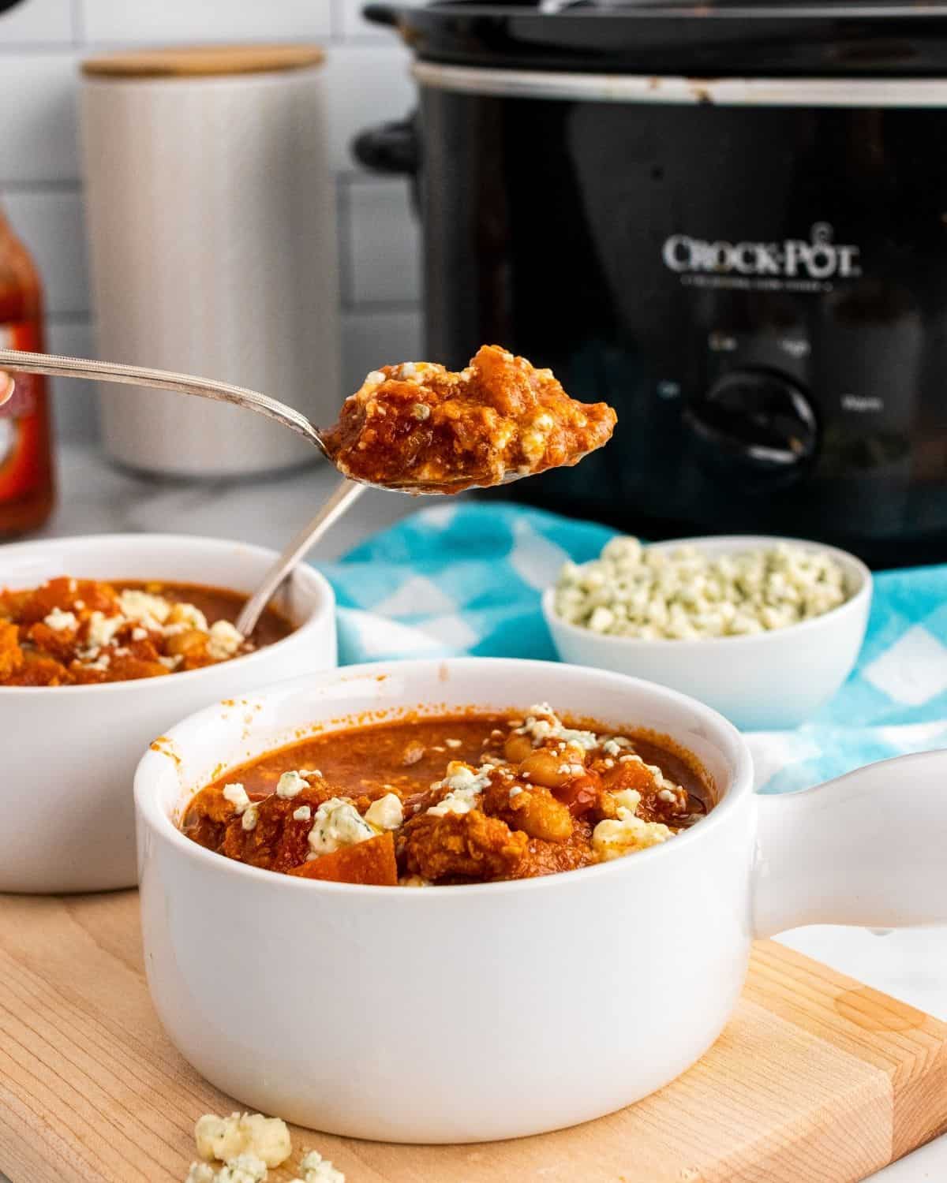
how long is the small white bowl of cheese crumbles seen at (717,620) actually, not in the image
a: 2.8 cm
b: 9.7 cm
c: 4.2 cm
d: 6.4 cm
b
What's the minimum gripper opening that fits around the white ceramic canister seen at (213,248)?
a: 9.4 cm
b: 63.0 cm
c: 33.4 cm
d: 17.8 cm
a
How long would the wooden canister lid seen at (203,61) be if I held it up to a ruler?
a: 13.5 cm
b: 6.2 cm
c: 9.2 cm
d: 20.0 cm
c
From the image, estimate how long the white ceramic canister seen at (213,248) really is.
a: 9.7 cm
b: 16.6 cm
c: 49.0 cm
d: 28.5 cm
b
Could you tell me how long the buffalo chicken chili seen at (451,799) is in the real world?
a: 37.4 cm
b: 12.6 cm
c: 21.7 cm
b
